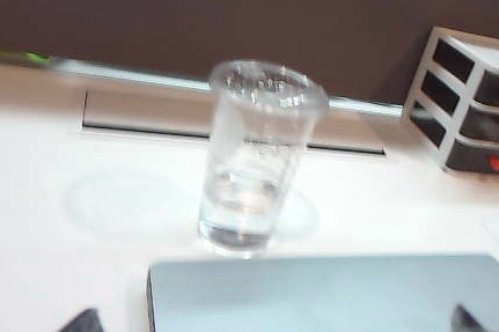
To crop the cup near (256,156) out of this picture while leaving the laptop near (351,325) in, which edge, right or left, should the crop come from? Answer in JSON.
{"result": "left"}

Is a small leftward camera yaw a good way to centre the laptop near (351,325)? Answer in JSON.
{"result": "no"}

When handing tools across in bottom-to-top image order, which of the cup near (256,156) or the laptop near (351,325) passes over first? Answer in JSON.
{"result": "the laptop"}

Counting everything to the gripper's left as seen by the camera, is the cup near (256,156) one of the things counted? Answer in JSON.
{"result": "yes"}

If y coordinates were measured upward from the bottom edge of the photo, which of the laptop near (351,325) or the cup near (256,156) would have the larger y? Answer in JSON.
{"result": "the cup"}

